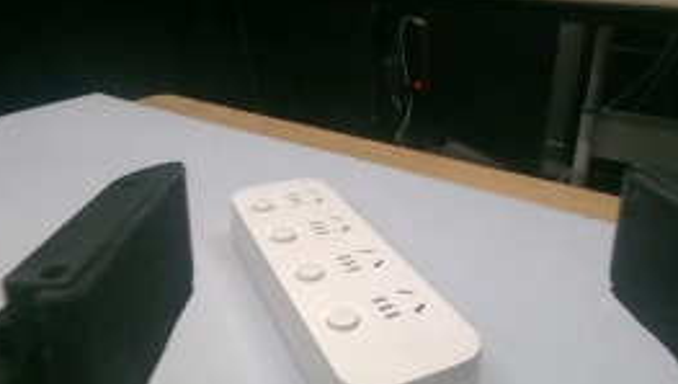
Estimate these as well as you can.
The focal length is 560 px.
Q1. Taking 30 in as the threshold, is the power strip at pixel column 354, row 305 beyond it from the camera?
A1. No.

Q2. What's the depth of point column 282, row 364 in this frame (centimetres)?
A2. 28.0 cm.

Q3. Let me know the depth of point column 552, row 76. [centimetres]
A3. 199.9 cm.

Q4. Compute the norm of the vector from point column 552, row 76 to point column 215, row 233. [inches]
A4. 73.9 in.

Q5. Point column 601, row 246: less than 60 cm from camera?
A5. Yes.

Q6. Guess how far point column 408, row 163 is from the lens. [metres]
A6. 0.556 m.

